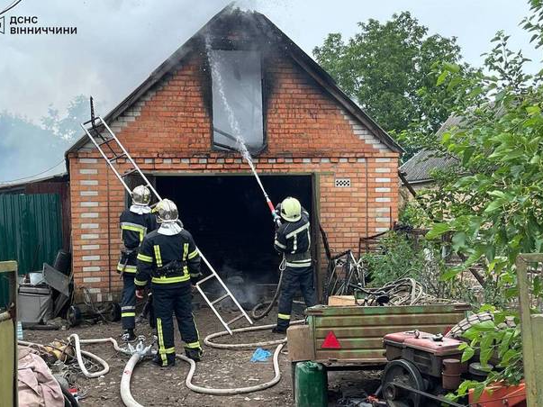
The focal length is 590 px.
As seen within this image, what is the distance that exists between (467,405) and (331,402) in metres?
1.97

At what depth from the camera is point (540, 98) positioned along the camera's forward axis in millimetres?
3035

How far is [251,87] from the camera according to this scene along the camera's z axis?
34.5ft

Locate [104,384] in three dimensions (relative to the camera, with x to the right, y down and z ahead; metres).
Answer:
(-1.82, 1.97, 6.40)

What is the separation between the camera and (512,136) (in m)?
2.61

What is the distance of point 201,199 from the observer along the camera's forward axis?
50.6 feet

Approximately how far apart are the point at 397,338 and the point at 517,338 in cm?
210

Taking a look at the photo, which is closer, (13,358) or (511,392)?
(13,358)

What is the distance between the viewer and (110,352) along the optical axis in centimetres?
781

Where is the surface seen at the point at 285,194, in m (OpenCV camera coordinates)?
(0.36, -0.23, 14.61)

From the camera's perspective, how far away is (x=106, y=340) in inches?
321

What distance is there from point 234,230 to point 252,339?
23.8 ft

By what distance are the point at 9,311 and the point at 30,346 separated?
4310 millimetres

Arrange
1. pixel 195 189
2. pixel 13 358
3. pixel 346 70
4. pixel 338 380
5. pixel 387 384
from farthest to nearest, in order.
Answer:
pixel 346 70, pixel 195 189, pixel 338 380, pixel 387 384, pixel 13 358

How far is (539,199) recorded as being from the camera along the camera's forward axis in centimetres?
257

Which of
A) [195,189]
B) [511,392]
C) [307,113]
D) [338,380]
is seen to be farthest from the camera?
[195,189]

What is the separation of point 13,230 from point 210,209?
569 cm

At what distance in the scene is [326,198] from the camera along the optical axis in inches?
416

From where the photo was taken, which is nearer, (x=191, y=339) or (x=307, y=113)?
(x=191, y=339)

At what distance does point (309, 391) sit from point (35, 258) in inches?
287

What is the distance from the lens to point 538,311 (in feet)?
8.87

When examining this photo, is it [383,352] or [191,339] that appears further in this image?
[191,339]

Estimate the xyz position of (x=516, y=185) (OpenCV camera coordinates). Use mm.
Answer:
(1118, -84, 2707)
